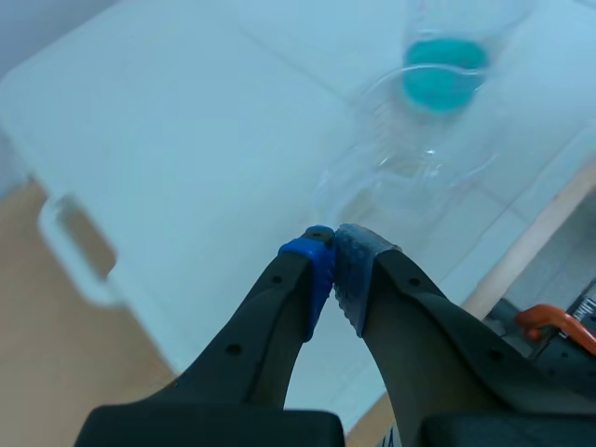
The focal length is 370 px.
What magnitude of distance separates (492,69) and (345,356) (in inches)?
12.31

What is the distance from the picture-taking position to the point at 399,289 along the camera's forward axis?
0.288 feet

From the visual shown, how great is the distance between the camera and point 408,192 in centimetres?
31.4

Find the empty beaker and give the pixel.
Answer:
(416,173)

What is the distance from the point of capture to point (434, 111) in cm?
34.5

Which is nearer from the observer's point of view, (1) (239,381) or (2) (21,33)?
(1) (239,381)

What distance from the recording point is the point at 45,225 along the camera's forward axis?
0.346m

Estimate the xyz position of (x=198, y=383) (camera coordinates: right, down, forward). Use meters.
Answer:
(-0.017, 0.026, 0.062)

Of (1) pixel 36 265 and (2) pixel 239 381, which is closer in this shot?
(2) pixel 239 381

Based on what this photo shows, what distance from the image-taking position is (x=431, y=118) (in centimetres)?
34.2

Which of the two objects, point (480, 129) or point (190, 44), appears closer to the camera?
point (480, 129)

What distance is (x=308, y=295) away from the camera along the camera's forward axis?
0.107 m

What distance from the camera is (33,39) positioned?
0.460 metres

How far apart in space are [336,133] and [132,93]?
9.26 inches

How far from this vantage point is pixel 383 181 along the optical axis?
32.2 cm

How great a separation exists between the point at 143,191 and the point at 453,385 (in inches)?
13.30

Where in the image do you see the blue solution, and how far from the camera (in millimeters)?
(445,72), 315 millimeters

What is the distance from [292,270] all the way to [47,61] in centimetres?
50.6

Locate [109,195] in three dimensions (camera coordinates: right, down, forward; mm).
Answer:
(-184, -34, 349)
